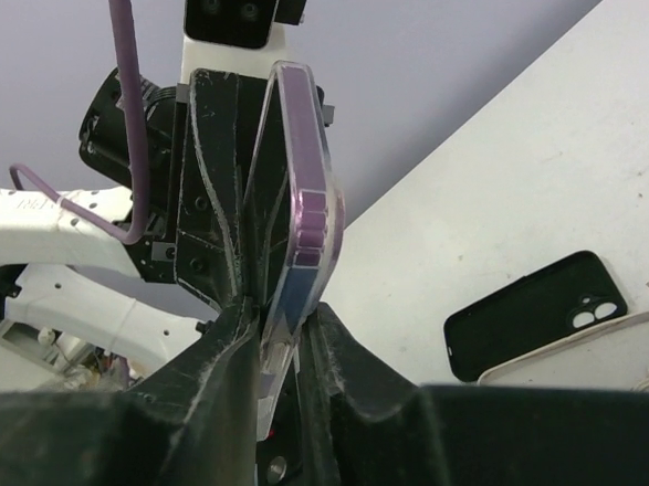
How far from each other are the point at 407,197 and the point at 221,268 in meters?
0.529

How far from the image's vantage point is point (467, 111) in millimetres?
744

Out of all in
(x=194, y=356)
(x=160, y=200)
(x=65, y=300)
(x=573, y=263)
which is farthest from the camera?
(x=65, y=300)

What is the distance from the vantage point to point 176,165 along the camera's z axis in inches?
9.33

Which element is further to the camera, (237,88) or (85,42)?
(85,42)

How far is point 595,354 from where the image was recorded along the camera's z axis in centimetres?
37.8

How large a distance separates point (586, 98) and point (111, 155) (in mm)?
517

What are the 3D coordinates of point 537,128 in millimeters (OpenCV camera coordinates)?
(254, -137, 591)

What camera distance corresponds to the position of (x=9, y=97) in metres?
0.629

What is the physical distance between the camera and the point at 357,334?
59.5cm

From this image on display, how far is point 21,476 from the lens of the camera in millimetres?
28

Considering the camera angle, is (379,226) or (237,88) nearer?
(237,88)

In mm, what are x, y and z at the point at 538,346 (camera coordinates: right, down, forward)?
(179, 87, 413)

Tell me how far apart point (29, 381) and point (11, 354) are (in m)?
0.198

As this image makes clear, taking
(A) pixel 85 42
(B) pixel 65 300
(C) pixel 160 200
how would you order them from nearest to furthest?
(C) pixel 160 200
(B) pixel 65 300
(A) pixel 85 42

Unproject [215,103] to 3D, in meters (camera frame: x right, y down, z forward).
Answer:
(-0.049, -0.062, 0.211)

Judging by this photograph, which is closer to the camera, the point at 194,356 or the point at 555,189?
the point at 194,356

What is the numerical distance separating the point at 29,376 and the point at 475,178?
2.967 m

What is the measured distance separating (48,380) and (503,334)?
9.927 ft

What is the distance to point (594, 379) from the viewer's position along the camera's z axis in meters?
0.368

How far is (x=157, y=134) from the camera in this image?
0.284 m

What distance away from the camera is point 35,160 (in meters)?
0.677

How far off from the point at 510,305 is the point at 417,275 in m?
0.141
